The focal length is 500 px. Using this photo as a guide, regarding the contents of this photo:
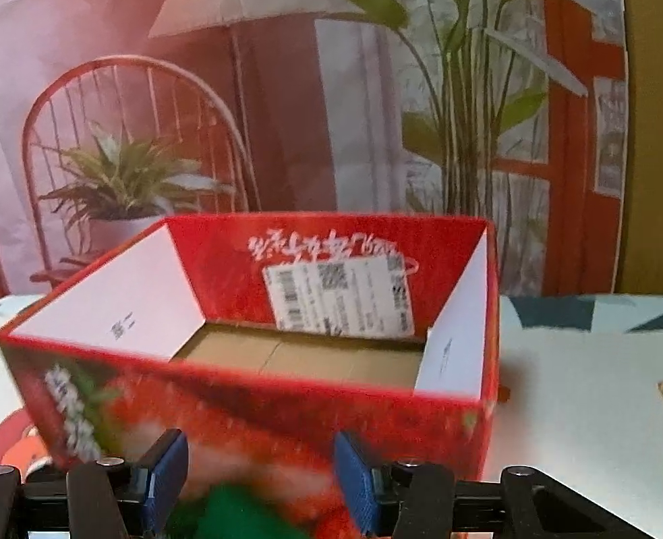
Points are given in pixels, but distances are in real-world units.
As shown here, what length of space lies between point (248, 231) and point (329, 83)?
0.266 metres

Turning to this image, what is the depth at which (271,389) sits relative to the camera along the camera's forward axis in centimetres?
22.2

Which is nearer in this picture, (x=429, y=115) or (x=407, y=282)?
(x=407, y=282)

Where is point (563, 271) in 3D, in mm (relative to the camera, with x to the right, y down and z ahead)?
(319, -4, 649)

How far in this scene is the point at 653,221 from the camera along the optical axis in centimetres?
58.6

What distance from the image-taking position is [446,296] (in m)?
0.427

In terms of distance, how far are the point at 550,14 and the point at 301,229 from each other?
415 millimetres

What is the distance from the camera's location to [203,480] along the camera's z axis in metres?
0.268

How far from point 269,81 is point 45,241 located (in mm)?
499

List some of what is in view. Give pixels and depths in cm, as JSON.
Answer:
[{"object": "white shipping label", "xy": [339, 295], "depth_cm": 45.4}, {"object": "box", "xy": [285, 409], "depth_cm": 22.4}]

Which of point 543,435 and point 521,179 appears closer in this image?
point 543,435

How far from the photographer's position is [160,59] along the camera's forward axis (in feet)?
2.088

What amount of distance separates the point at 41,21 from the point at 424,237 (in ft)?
2.188

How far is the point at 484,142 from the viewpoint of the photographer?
610mm

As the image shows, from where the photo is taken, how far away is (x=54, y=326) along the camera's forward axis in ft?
1.113

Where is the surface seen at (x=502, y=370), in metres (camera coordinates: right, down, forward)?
(0.152, 0.085, 0.425)

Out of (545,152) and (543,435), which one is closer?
(543,435)

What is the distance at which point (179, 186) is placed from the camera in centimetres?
71.6
